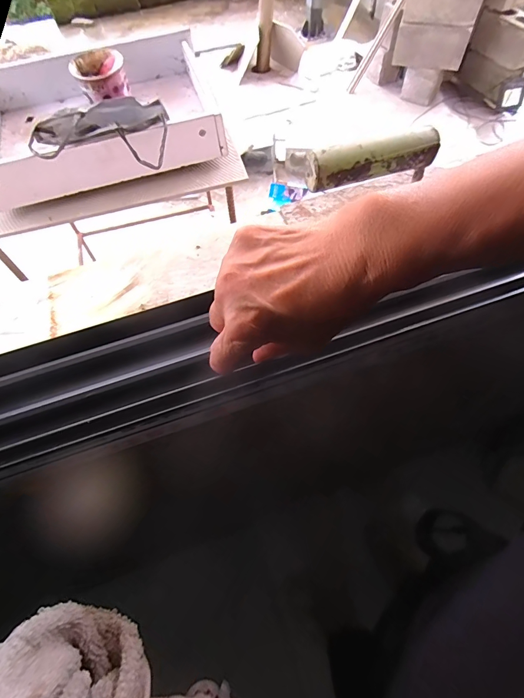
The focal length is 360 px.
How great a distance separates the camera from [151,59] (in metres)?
1.05

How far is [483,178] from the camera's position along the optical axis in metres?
0.17

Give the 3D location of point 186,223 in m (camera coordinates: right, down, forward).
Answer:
(-0.389, -0.643, 1.841)

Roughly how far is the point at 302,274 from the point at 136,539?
1.17 meters

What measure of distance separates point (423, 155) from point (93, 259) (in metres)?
1.87

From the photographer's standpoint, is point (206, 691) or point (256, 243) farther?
point (206, 691)

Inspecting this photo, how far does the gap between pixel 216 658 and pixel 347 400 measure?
90.1 cm

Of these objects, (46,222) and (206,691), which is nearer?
(206,691)

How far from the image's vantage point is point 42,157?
762 mm

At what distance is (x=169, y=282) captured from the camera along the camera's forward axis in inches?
13.46

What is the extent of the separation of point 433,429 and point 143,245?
5.306ft

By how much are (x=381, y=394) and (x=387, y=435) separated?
0.546 feet

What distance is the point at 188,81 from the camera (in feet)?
3.41

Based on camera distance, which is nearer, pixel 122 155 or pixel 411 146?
pixel 411 146

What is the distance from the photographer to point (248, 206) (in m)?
2.08

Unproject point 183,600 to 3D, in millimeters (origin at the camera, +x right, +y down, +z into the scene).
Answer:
(-239, 764, 1087)

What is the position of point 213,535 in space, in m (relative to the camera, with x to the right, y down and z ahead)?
(-0.165, 0.634, 1.218)

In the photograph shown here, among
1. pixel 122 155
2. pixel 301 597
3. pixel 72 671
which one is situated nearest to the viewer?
pixel 72 671

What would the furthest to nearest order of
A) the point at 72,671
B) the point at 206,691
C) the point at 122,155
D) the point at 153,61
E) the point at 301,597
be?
the point at 301,597, the point at 153,61, the point at 122,155, the point at 206,691, the point at 72,671

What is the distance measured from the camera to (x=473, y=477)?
4.160 ft

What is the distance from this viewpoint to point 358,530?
127.5 cm

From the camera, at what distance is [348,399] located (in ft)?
4.49

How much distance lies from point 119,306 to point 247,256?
17.4cm
